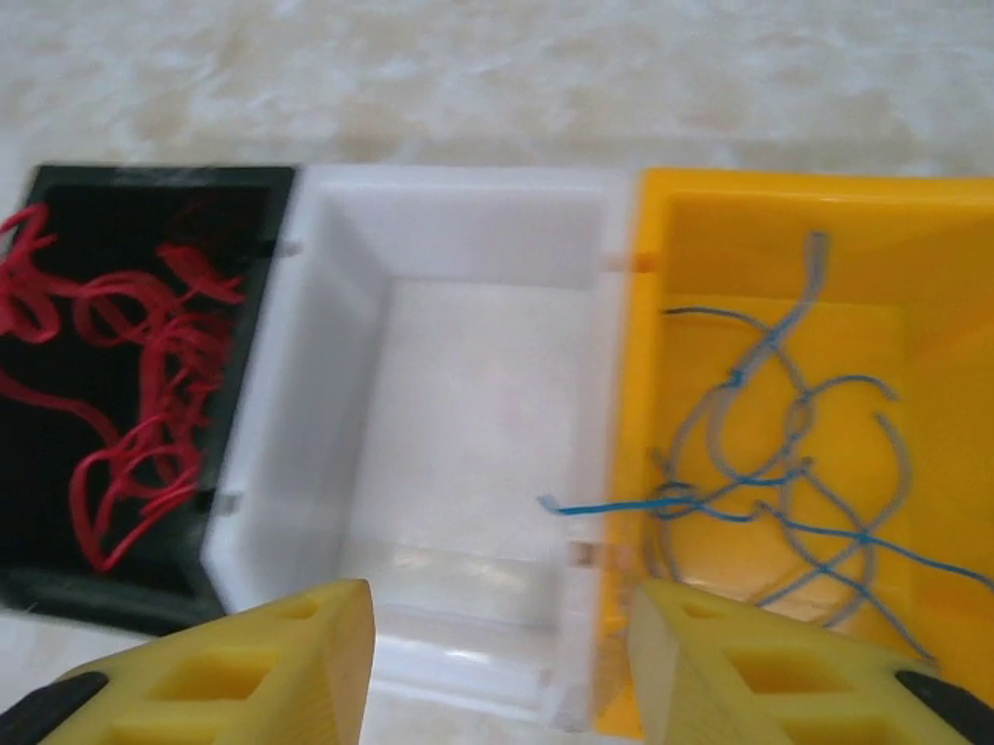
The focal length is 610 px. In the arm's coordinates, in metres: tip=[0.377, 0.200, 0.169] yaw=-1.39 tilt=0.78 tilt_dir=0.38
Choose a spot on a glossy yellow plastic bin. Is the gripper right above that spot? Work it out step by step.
Glossy yellow plastic bin: at (903, 314)
Going straight down, the gripper lands at: (557, 594)
Gap right in the image ≈ 0.134 m
Gap up in the image ≈ 0.101 m
Image right, in the arm's axes = (cos(yaw), sin(yaw)) = (cos(-1.39), sin(-1.39)) = (0.180, -0.984)
Image up, in the arm's axes = (-sin(yaw), cos(yaw)) = (0.984, 0.180)
Move = gap right * image right + gap up * image up = 0.134 * (0.180, -0.984) + 0.101 * (0.984, 0.180) = (0.124, -0.114) m
Goal = tip + move = (0.377, 0.200) + (0.124, -0.114) = (0.501, 0.086) m
Length of the move = sqrt(0.124^2 + (-0.114)^2) = 0.168 m
Lined up (within 0.02 m)? 0.168 >= 0.02, so no
